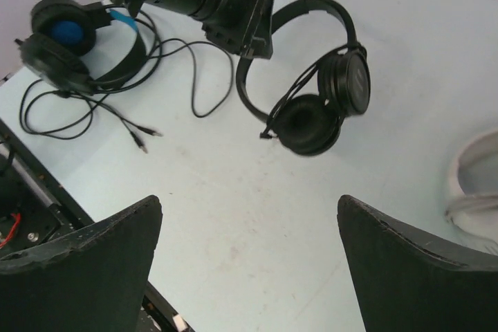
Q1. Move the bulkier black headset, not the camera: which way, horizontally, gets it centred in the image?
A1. Right.

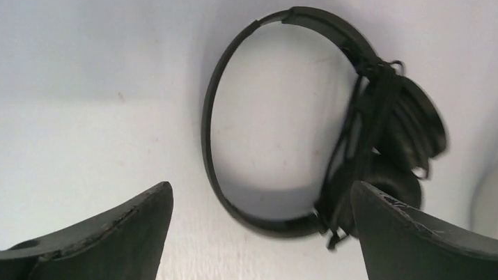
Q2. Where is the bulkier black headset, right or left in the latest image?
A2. Right.

